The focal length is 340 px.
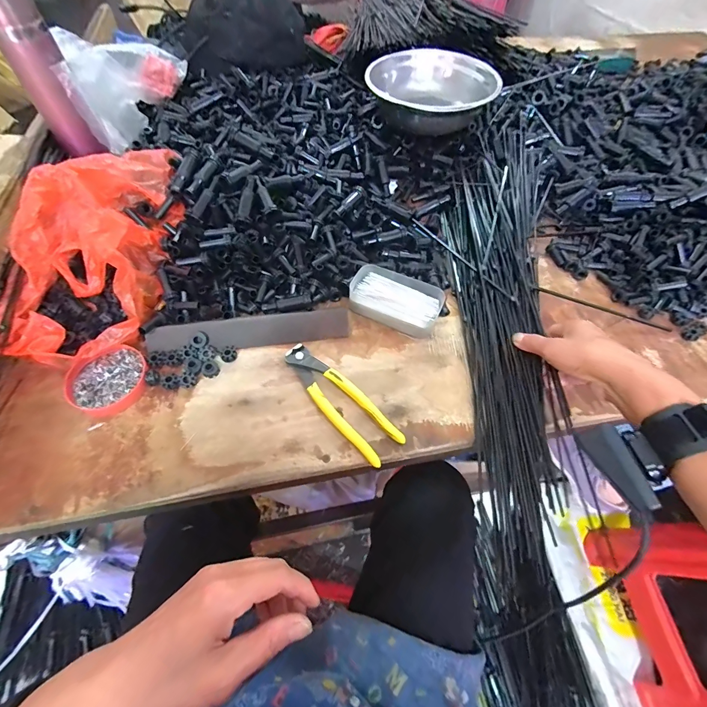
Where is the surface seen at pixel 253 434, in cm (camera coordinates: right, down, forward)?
(-10.9, 8.8, 37.3)

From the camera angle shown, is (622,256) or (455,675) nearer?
(455,675)

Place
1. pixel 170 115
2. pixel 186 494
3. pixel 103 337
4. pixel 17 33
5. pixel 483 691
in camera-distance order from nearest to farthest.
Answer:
pixel 186 494 < pixel 103 337 < pixel 17 33 < pixel 170 115 < pixel 483 691

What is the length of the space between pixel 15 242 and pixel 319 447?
40.3cm

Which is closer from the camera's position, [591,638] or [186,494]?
[186,494]

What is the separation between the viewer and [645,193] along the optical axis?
54.5 centimetres

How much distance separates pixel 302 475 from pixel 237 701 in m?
0.219

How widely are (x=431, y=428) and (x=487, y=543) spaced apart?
0.811 metres

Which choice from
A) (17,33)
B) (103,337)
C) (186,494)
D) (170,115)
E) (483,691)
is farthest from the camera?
(483,691)

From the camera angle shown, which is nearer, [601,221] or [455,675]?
[455,675]

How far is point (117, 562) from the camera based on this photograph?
497 mm

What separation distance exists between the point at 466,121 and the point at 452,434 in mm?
547

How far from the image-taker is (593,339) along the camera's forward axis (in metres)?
0.331

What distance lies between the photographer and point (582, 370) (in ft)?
1.069

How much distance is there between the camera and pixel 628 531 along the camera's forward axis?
0.963 metres

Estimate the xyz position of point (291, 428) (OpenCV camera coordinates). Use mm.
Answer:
(-68, 83, 378)

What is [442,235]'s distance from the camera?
1.759ft

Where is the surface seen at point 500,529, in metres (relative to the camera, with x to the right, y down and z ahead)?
(0.424, 0.508, 0.991)

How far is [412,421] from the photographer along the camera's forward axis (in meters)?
0.384

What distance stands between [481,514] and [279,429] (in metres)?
0.885

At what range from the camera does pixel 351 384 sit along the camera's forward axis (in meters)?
0.393

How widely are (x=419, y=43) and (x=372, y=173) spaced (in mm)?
290

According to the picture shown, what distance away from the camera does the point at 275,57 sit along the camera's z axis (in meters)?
0.600
